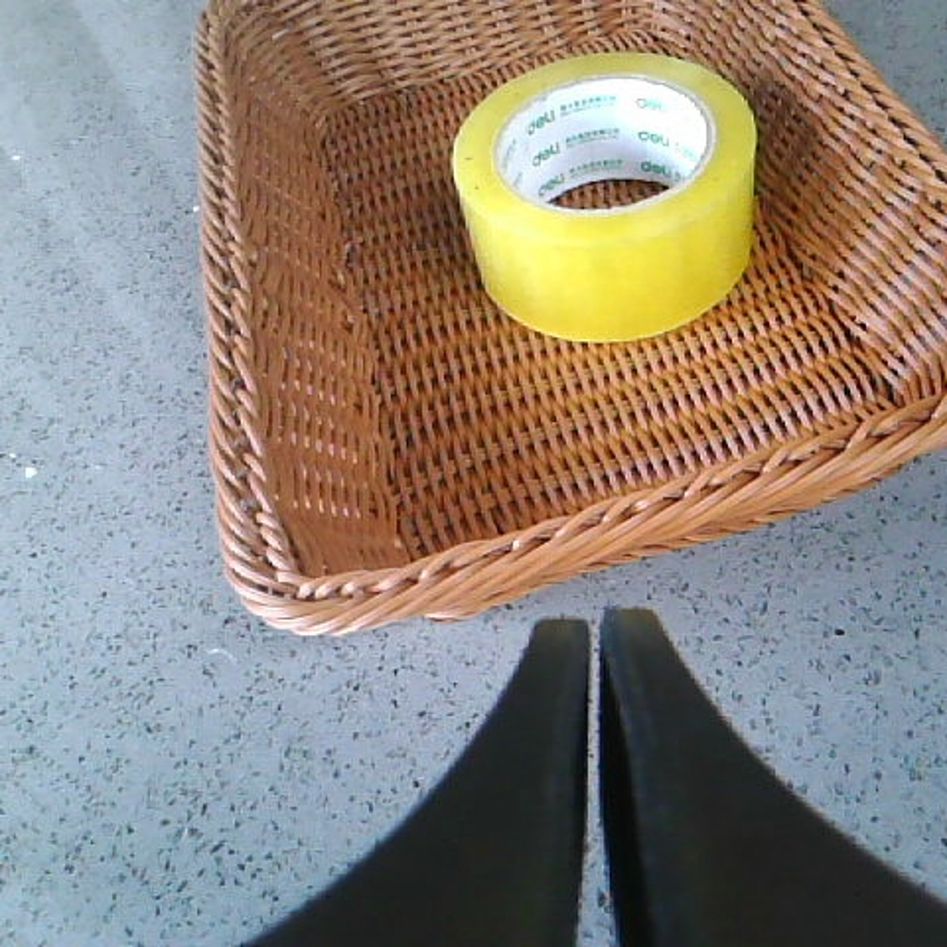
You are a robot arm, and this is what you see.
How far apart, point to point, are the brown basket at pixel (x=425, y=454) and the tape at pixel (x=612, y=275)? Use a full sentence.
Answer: The estimated distance from the tape at pixel (x=612, y=275) to the brown basket at pixel (x=425, y=454) is 3.5 in.
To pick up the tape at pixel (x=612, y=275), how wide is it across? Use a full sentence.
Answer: Measured across, the tape at pixel (x=612, y=275) comes to 4.0 in.
